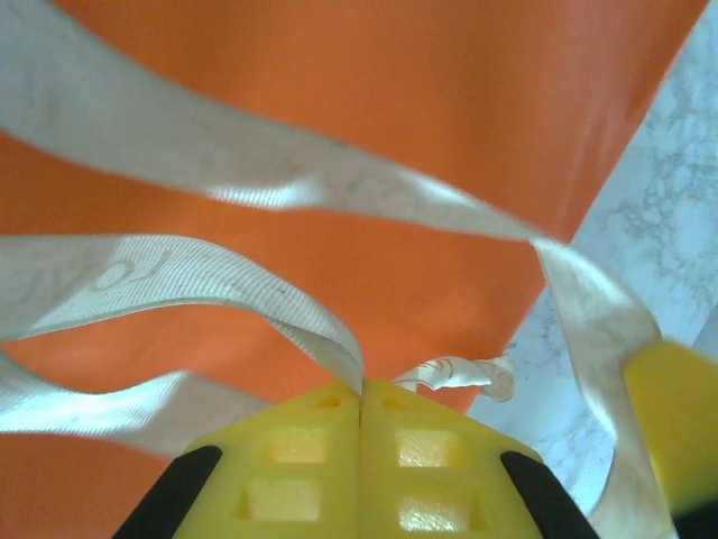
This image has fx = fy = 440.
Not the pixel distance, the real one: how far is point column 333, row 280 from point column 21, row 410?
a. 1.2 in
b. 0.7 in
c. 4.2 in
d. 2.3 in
c.

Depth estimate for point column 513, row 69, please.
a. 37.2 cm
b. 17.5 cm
b.

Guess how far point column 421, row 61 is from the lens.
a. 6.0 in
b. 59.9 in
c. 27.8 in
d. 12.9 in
a.

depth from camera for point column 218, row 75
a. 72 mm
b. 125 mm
b.

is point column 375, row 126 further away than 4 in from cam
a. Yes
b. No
a.

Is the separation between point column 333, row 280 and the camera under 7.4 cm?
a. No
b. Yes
a.

